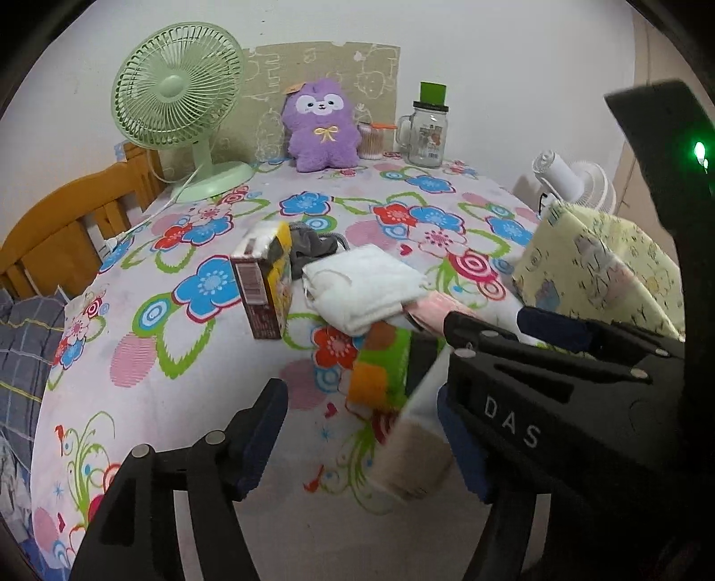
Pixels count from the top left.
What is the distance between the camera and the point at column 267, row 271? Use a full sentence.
The point at column 267, row 271 lies at roughly 156 mm from the camera.
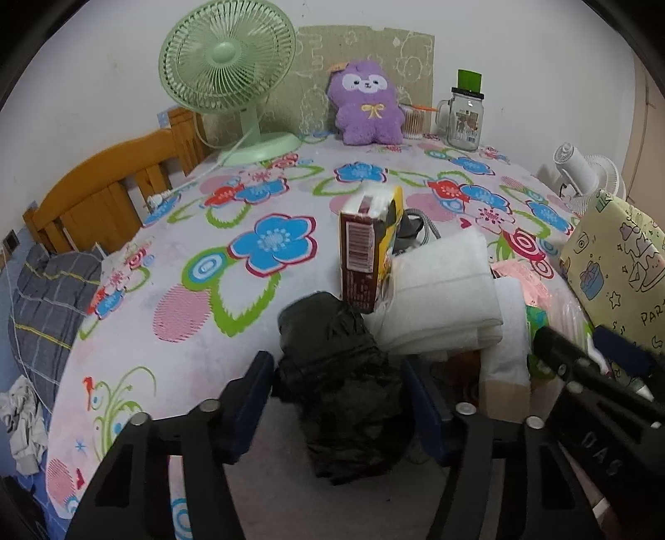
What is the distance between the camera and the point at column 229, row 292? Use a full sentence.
The point at column 229, row 292 lies at roughly 190 mm from the camera.
